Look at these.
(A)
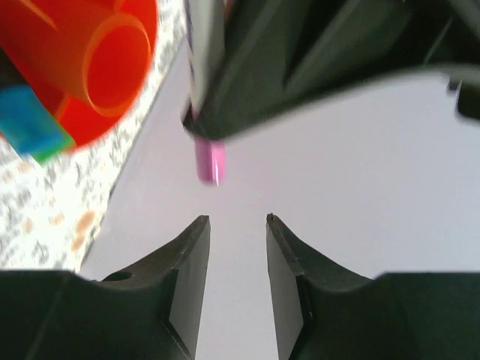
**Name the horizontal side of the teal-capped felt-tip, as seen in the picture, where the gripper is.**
right

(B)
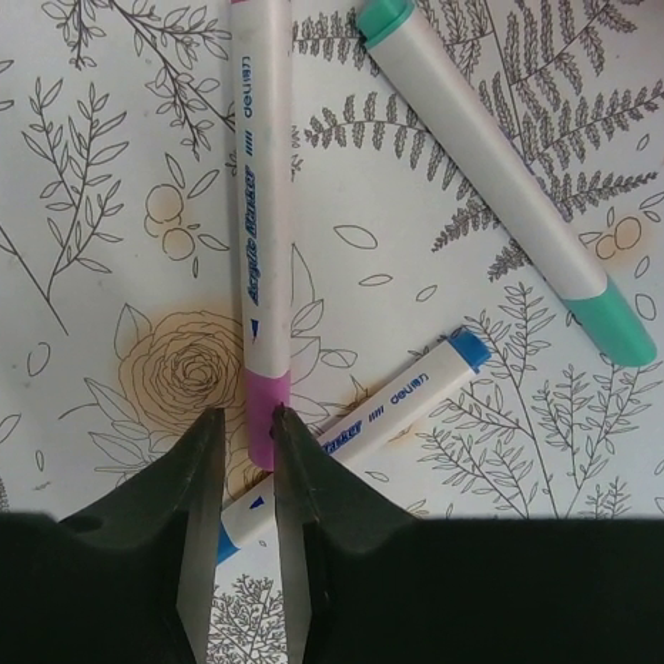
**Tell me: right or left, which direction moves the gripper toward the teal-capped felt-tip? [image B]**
right

